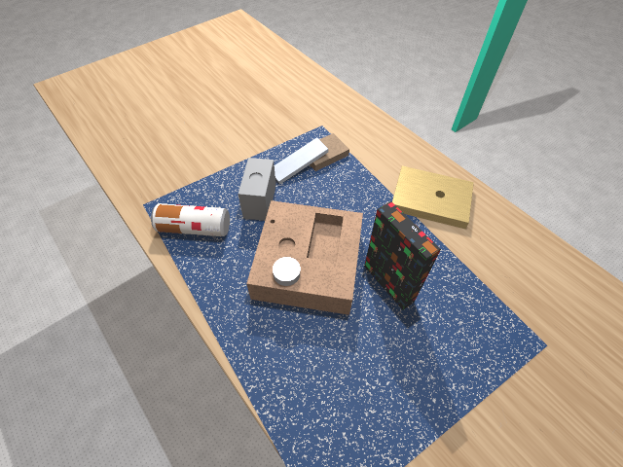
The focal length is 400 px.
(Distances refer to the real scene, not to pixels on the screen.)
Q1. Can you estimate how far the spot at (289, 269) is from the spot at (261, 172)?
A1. Approximately 22 cm.

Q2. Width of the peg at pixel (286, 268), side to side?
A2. Approximately 4 cm.

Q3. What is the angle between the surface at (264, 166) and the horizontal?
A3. Approximately 0°.

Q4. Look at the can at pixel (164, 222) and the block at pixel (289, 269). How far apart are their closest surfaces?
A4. Approximately 8 cm.

